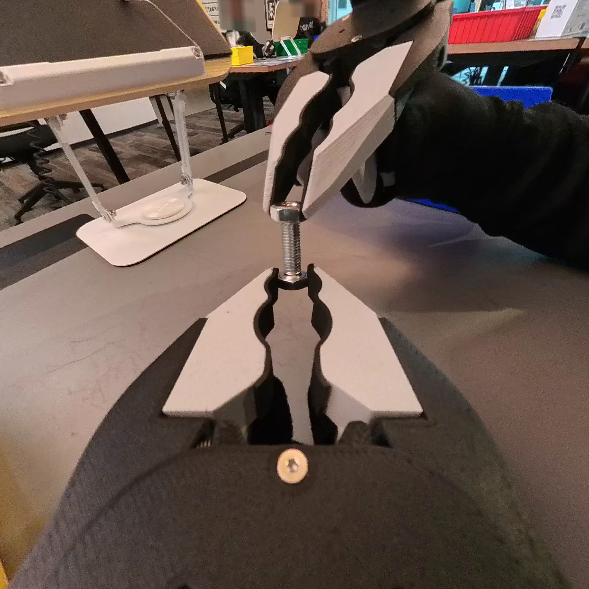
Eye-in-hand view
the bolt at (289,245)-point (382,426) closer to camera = Point (382,426)
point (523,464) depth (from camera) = 147 millimetres
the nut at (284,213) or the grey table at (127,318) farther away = The grey table
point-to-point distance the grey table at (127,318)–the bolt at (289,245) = 213 millimetres
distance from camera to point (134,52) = 268 millimetres
